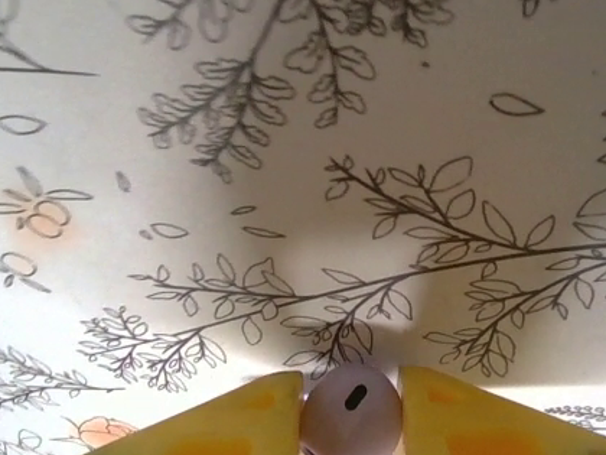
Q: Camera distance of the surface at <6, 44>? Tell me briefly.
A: The surface at <6, 44> appears at a camera distance of 6.6 centimeters.
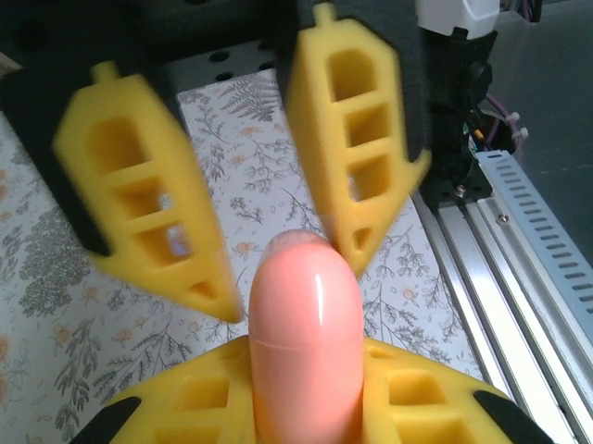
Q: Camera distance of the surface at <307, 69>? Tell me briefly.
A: The surface at <307, 69> appears at a camera distance of 7.5 centimeters.
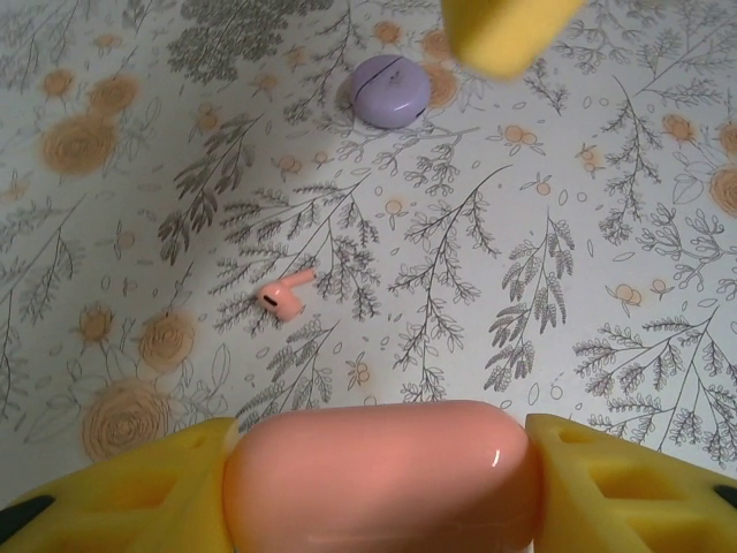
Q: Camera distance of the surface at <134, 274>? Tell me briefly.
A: The surface at <134, 274> appears at a camera distance of 23.6 centimeters.
